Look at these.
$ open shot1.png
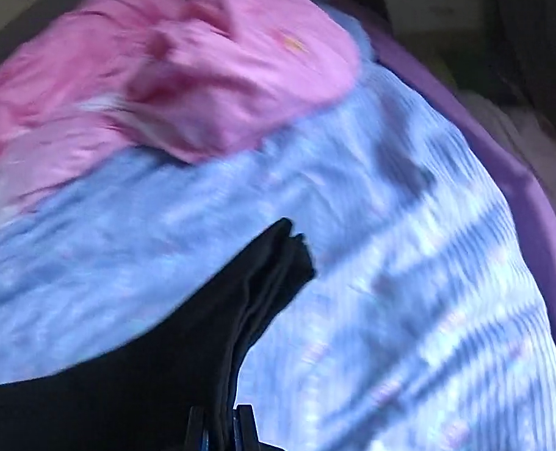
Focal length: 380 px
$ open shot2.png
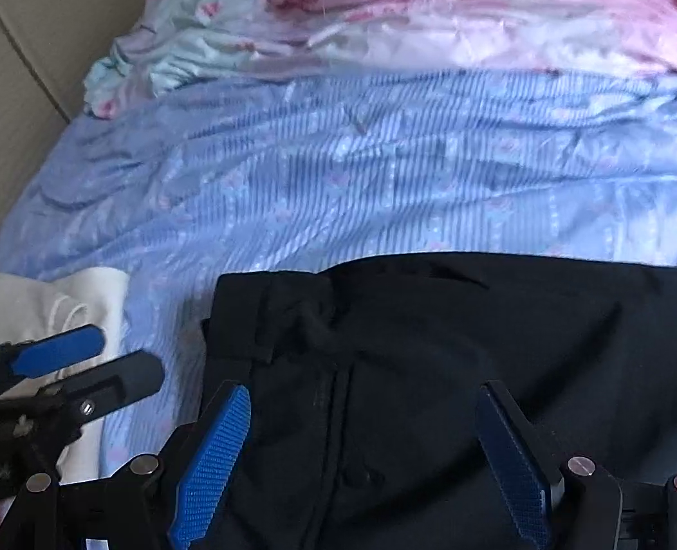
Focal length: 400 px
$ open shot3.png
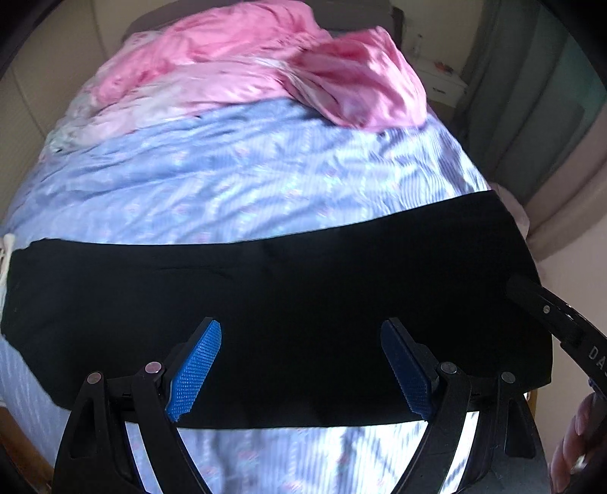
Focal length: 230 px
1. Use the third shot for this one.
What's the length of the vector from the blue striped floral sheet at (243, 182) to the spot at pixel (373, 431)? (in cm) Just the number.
36.5
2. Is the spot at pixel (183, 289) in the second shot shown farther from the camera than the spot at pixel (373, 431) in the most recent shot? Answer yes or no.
Yes
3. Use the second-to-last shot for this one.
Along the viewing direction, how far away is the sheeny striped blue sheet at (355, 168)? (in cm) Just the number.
36.1
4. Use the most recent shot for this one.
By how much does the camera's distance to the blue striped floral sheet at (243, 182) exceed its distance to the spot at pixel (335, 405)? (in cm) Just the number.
11.5
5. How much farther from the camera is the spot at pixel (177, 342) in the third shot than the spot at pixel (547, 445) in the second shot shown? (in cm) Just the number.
15.5
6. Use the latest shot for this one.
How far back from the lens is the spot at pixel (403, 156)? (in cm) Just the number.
36.2
